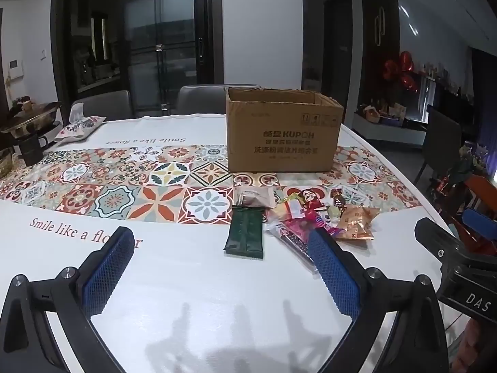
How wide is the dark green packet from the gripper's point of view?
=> about 4.7 cm
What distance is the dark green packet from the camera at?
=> about 27.2 cm
